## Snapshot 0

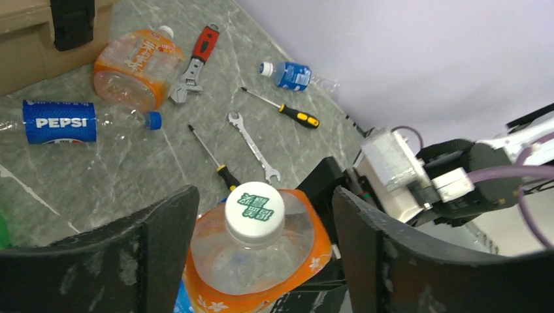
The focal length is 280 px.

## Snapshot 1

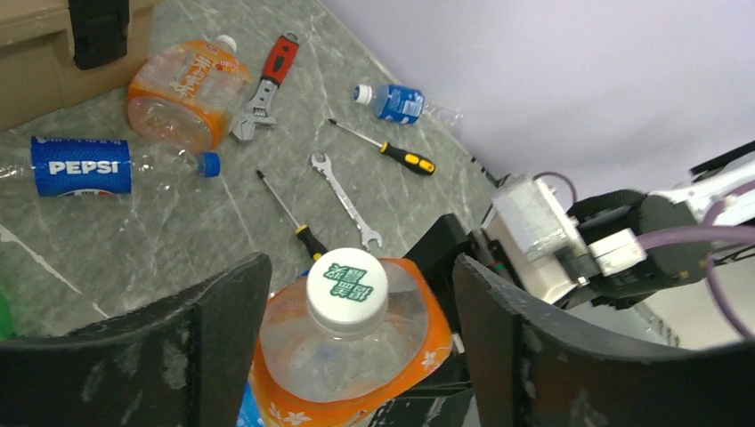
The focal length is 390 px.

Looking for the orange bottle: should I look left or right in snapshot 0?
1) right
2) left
2) left
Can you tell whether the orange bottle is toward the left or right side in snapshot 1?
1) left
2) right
1) left
